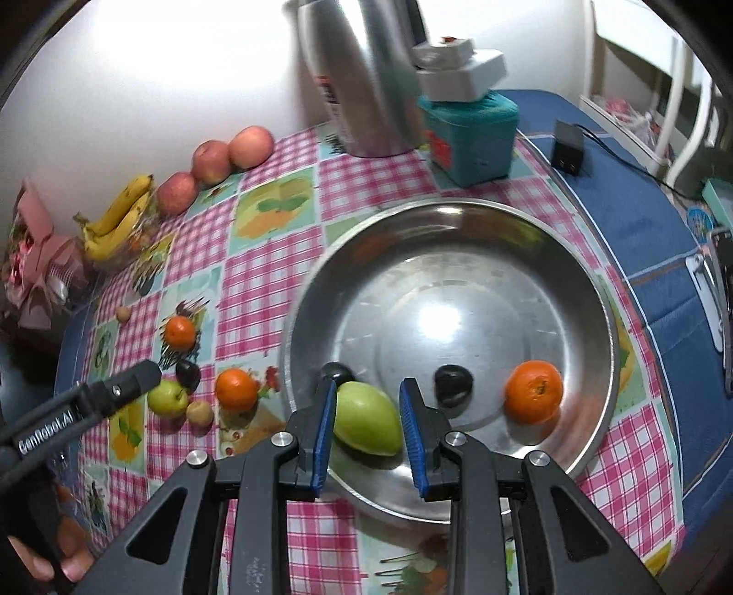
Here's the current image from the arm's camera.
How far is the green fruit at (367,424) from me, looking through this camera? ~15.5 cm
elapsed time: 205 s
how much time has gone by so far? 205 s
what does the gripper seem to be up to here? moving fruit in or out of a bowl
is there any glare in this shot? yes, a bright patch on the wall
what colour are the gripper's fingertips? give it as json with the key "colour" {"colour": "blue"}
I need to know: is the steel bowl at (591,293) over 7.4 cm from the camera? Yep
